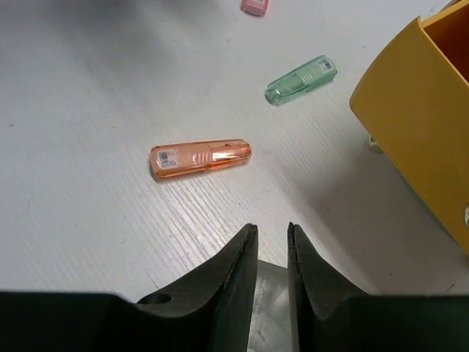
Question: Which way should the yellow drawer at 456,168 slide to get closer to the centre of the photo, left or right?
Answer: left

Question: If the robot turns its camera a little to the left, does the yellow drawer at 456,168 move toward the middle of the view?
Answer: no

